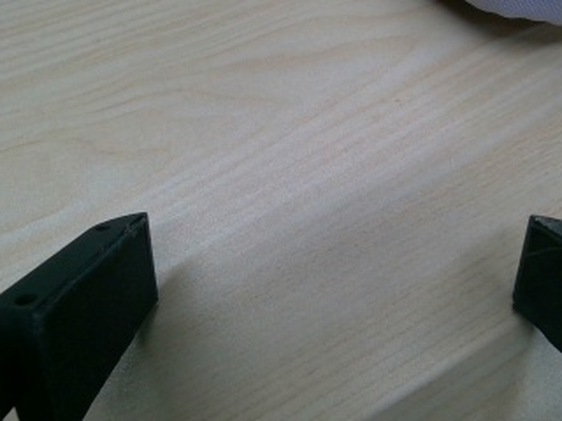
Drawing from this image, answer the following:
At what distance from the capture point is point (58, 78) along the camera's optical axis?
13.8cm

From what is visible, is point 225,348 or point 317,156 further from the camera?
point 317,156

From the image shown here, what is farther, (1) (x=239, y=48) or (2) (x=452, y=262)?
(1) (x=239, y=48)

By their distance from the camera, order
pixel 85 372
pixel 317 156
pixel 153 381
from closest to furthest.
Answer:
pixel 85 372 < pixel 153 381 < pixel 317 156

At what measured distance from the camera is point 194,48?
5.56 inches

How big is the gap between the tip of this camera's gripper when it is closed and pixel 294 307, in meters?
0.026

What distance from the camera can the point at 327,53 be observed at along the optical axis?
13.7 centimetres

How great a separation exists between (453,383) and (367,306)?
27mm

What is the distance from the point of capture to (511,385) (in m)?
0.088

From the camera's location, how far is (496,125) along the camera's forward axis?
0.120 m

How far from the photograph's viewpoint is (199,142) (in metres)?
0.123

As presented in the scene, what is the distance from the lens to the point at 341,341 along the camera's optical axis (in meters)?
0.095

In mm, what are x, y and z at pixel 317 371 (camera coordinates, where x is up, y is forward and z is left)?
(-39, 92, -9)

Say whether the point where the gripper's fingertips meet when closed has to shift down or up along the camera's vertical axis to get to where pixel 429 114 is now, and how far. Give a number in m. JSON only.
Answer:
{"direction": "up", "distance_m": 0.039}

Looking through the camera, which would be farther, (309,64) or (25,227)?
(309,64)

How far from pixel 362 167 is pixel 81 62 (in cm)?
10.8

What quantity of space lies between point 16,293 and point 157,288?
4.5 centimetres

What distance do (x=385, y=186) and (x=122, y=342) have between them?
0.079 metres

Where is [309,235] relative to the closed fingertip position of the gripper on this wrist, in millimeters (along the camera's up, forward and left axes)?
(0, -6, 7)

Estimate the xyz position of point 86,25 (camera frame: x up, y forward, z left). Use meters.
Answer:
(0.071, 0.149, 0.074)

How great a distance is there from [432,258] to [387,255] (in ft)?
0.041

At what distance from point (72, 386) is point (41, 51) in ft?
0.429

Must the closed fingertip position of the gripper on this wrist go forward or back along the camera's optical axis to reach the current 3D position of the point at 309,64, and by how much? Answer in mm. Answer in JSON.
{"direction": "forward", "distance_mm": 22}

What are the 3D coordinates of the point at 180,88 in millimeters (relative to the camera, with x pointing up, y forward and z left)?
(42, 133, 34)

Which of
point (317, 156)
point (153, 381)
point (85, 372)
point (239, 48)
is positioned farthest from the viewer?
point (239, 48)

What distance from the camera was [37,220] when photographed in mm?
114

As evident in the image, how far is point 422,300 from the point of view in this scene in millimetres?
98
